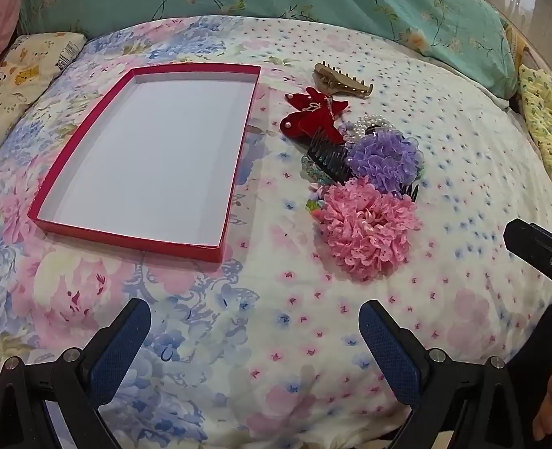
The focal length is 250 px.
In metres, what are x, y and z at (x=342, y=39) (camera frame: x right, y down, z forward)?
(0.168, -0.435, 0.461)

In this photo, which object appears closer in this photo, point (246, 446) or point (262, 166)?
point (246, 446)

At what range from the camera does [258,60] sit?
15.19 inches

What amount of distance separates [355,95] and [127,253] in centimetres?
40.2

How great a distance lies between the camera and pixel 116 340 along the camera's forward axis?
0.071 meters

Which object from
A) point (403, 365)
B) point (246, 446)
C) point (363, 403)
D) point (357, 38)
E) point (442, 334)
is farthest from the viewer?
point (357, 38)

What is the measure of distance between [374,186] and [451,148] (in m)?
0.206

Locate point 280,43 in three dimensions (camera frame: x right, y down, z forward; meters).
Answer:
(0.018, -0.376, 0.428)

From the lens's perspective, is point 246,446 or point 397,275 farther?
point 397,275

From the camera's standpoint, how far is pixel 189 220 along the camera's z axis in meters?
0.212

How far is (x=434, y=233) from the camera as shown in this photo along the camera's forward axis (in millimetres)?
224

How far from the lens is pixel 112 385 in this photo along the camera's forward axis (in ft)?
0.201

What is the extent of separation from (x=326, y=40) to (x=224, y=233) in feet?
1.720

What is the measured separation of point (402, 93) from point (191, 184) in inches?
16.02

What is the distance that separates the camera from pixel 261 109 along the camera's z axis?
306 mm

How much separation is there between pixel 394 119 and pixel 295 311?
0.314 metres

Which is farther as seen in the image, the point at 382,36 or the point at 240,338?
the point at 382,36

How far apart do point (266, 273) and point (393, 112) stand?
32.9 cm

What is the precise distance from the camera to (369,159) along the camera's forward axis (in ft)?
0.741

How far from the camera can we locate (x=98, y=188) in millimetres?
217

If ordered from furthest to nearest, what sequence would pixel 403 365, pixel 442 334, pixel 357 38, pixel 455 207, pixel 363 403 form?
pixel 357 38, pixel 455 207, pixel 442 334, pixel 363 403, pixel 403 365

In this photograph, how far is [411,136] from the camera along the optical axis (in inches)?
12.06

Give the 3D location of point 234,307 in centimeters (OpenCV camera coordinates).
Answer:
(-3.1, 6.3, 18.3)
